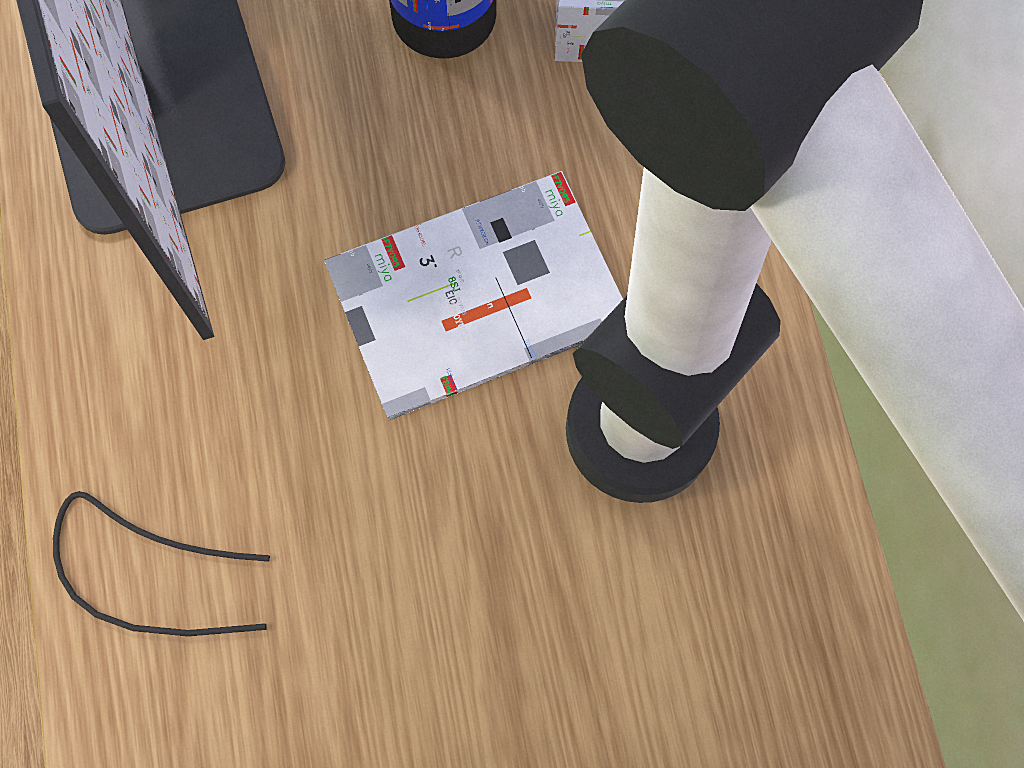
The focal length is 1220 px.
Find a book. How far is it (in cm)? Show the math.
Location: (474, 293)
Endpoints: (356, 340), (596, 245)
Span in the image = sqrt((596 - 356)^2 + (340 - 245)^2) = 258 px
Actual span: about 20.0 cm
Distance from the camera = focal length * actual span / span in the image = 1220 * 20.0 / 258 = 94.6 cm
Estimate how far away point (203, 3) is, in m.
1.01
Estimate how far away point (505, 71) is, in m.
1.01
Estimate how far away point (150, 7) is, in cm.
101.0
